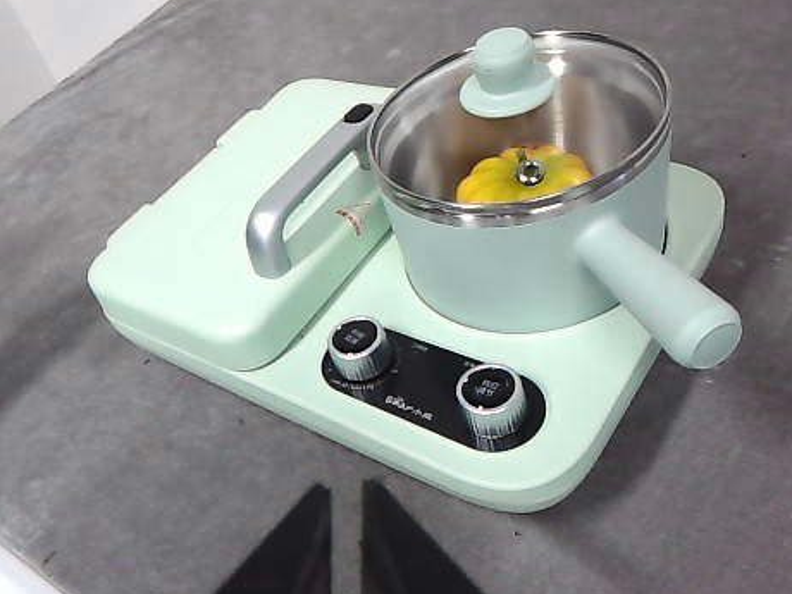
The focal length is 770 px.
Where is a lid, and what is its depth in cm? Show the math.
Pixel: (510, 76)
Opposite edges: (372, 127), (668, 127)
Span in pixels = 668 − 372 = 296 px
Actual span ≈ 15.6 cm
Depth = focal length × actual span / span in pixels = 770 × 15.6 / 296 = 40.6 cm
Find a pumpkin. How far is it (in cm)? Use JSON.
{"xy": [522, 174], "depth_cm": 41.4}
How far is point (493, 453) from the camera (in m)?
0.380
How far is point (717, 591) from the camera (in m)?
0.364
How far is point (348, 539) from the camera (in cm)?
43.2
